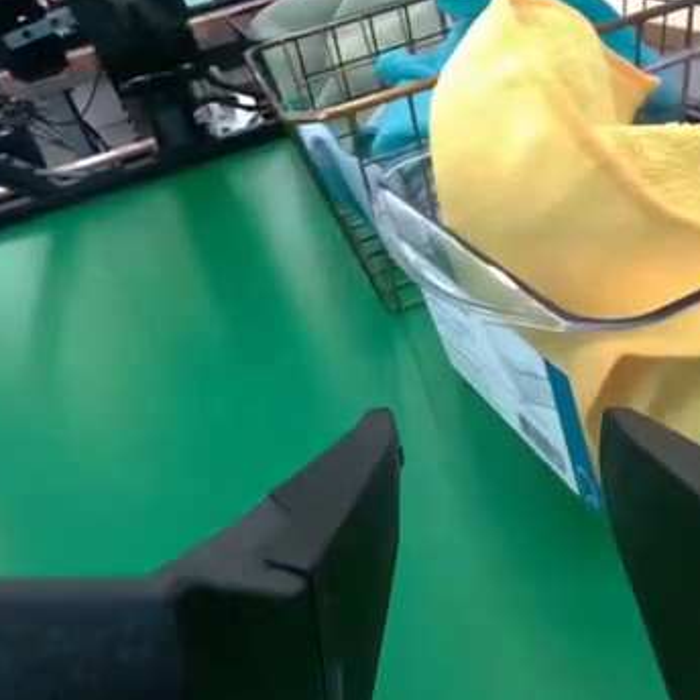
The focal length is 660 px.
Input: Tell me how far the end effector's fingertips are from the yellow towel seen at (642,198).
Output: 5.0 in
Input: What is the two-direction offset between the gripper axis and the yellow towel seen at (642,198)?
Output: Right 2.1 in and up 1.0 in
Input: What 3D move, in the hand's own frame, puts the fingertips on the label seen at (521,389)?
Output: Right 0.8 in, down 1.6 in and forward 4.5 in
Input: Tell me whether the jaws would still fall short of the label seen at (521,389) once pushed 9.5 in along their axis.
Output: Nope
